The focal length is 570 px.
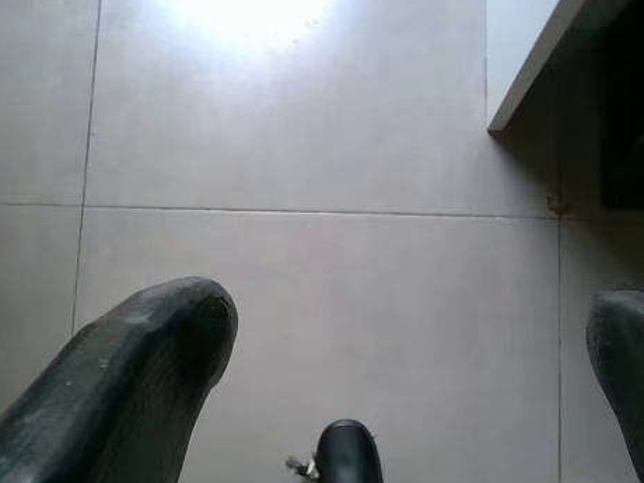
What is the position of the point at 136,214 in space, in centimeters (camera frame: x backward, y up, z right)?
(-71.7, 3.2, -22.7)

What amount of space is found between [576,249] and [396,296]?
213 millimetres

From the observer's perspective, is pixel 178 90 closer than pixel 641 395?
No

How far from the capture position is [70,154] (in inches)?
29.18

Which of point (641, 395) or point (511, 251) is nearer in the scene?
point (641, 395)

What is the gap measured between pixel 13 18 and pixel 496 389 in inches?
30.12

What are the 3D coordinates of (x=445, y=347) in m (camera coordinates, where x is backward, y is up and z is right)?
(-0.625, -0.121, 0.141)

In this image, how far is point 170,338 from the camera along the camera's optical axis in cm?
7.8

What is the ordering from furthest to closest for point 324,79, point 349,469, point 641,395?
1. point 324,79
2. point 349,469
3. point 641,395

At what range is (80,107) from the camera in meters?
0.75

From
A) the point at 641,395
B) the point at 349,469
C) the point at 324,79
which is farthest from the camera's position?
the point at 324,79

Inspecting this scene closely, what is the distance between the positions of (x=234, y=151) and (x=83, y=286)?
249 millimetres

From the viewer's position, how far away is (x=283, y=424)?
641 mm

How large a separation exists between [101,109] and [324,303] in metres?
0.38

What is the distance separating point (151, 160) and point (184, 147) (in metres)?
0.04

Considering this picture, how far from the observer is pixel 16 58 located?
76.9 cm

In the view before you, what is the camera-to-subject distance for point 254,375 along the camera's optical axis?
65.4 cm

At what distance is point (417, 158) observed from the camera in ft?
2.21

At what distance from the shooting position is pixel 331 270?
2.170 ft

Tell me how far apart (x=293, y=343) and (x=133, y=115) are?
0.35 m

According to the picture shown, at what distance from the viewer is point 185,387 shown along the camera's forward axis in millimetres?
84

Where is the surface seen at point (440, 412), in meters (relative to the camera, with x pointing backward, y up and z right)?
(-0.617, -0.192, 0.133)
